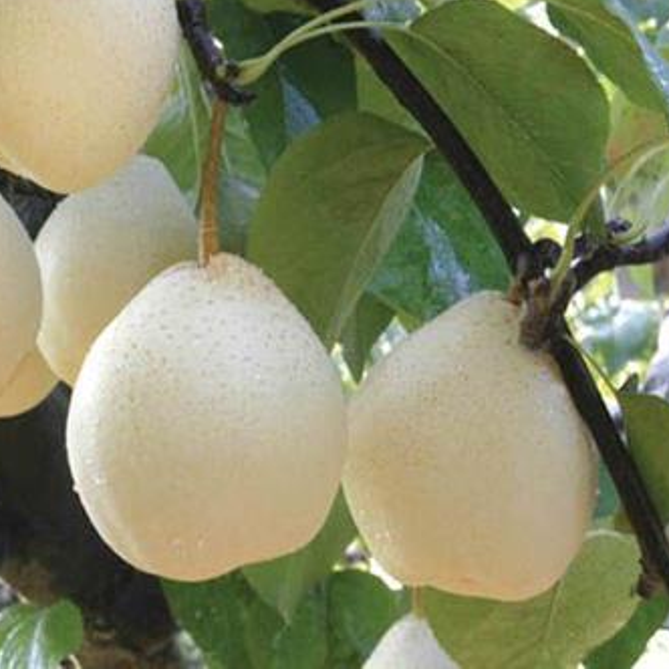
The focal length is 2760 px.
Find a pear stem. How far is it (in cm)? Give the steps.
Pixel: (210, 186)
Endpoints: (204, 264), (218, 99)
Apparent size = sqrt((218 - 204)^2 + (264 - 99)^2) = 166 px
Physical size ≈ 4.8 cm
Distance = focal length * physical size / apparent size = 2760 * 4.8 / 166 = 79.8 cm
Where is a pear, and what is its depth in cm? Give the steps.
Pixel: (208, 424)
Endpoints: (192, 577), (224, 254)
Apparent size = sqrt((224 - 192)^2 + (577 - 254)^2) = 325 px
Physical size ≈ 8.7 cm
Distance = focal length * physical size / apparent size = 2760 * 8.7 / 325 = 73.9 cm
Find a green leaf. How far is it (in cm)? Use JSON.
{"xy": [637, 67], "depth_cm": 85.3}
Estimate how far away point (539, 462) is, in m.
0.793
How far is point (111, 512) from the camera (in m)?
0.750
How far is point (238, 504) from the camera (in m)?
0.734
